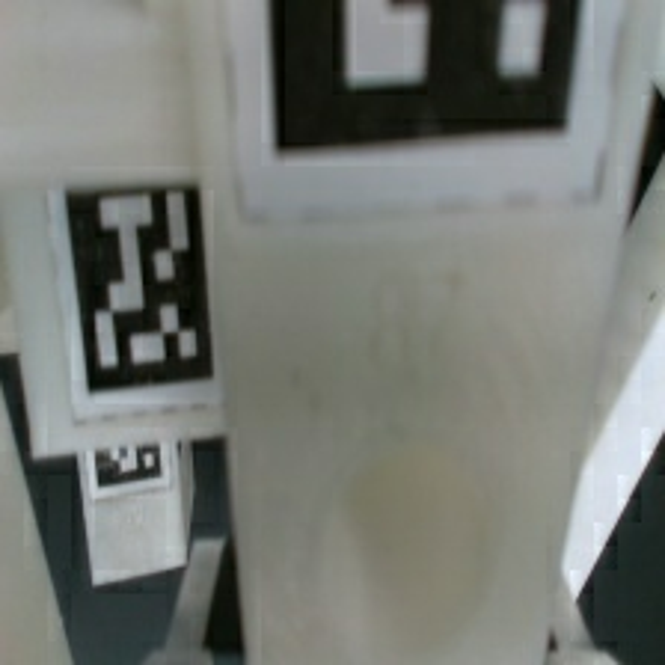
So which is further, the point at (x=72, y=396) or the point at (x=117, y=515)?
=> the point at (x=117, y=515)
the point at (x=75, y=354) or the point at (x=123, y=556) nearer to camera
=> the point at (x=75, y=354)
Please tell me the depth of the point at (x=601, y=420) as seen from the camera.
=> approx. 16.3 cm
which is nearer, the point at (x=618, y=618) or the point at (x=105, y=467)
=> the point at (x=105, y=467)
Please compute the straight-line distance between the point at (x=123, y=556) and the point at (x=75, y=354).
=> approx. 8.2 cm
